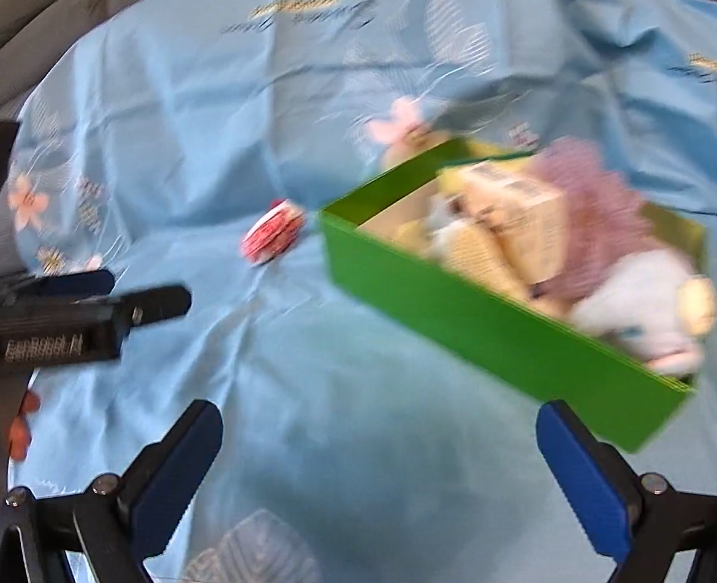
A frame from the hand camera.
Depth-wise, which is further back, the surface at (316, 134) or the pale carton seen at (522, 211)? The surface at (316, 134)
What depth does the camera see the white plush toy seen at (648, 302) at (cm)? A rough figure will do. Roughly 15 centimeters
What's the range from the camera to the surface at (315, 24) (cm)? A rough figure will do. Roughly 33 centimeters
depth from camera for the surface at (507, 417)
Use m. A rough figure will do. Roughly 0.21 meters
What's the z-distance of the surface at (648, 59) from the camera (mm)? Roughly 290 millimeters
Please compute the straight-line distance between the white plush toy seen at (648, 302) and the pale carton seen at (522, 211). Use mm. Roughly 84 millimeters
